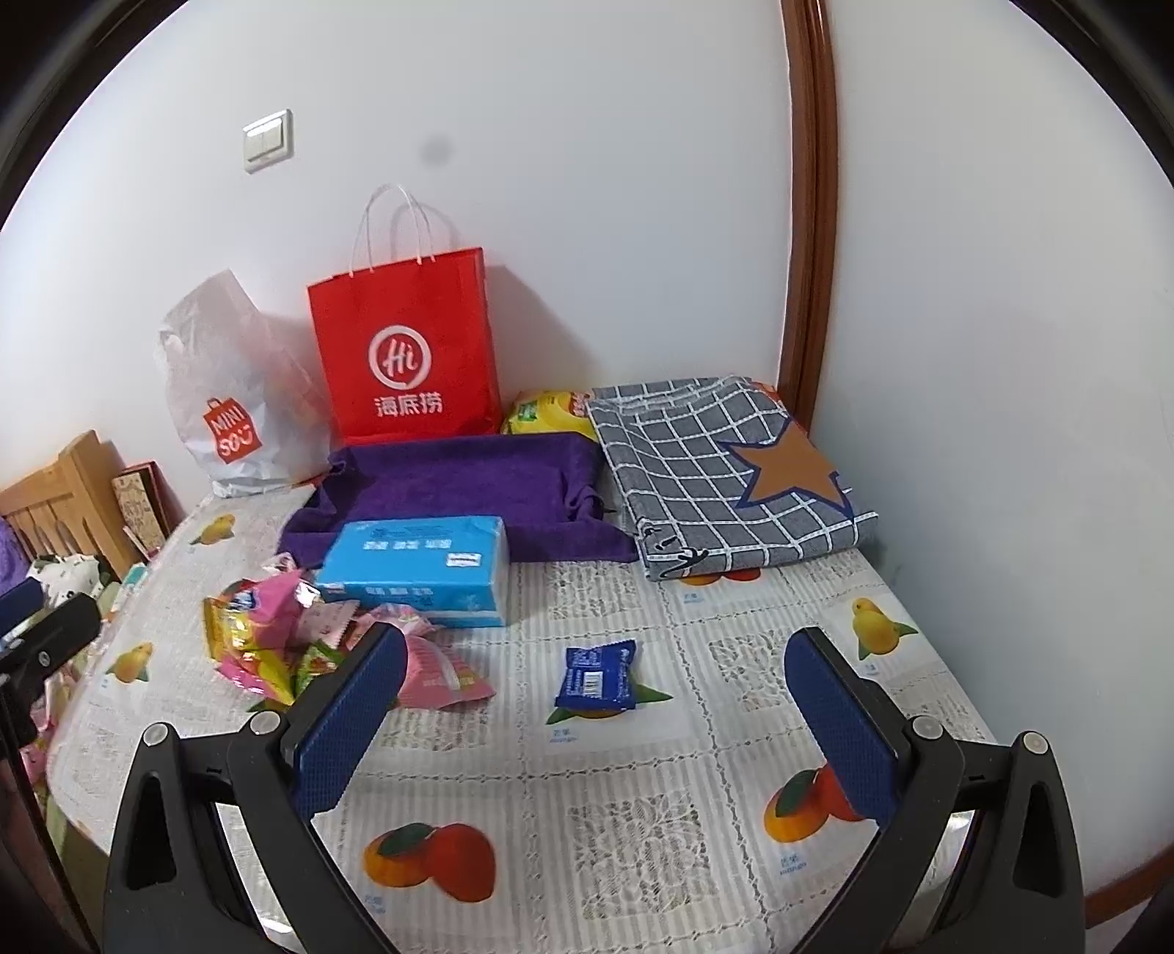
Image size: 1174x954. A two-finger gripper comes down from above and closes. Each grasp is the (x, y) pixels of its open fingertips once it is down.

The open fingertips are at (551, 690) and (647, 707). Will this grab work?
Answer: Yes

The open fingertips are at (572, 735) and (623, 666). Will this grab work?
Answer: No

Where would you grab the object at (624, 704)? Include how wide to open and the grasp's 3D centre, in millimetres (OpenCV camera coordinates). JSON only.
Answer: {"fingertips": [[551, 673], [644, 677]], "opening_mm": 66, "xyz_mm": [1, 126, 305]}

